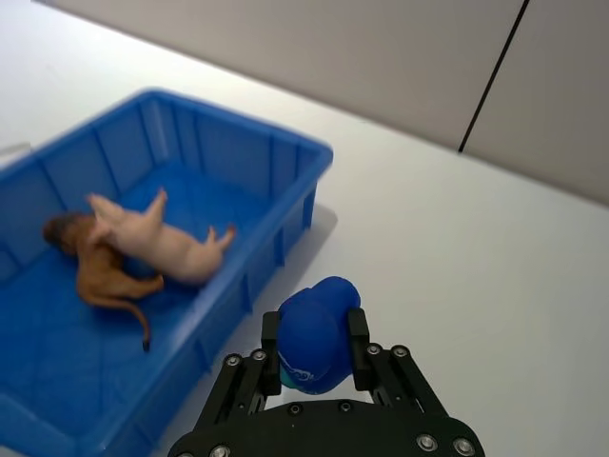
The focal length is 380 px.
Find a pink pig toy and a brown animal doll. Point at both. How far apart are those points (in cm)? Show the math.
Pink pig toy: at (136, 233), depth ≈ 23.2 cm
Brown animal doll: at (105, 286), depth ≈ 23.1 cm
Offset across the image ≈ 3.8 cm
Depth offset = 23.2 - 23.1 = 0.1 cm
Distance = sqrt(offset across the image^2 + depth offset^2) = sqrt(3.8^2 + 0.1^2) = 3.8 cm
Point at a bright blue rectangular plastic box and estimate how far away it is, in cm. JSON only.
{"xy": [83, 392], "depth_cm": 21.4}
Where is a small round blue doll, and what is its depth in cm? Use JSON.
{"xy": [314, 349], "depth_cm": 15.0}
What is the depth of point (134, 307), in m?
0.234
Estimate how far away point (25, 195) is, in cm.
24.7
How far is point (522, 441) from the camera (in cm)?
21.7
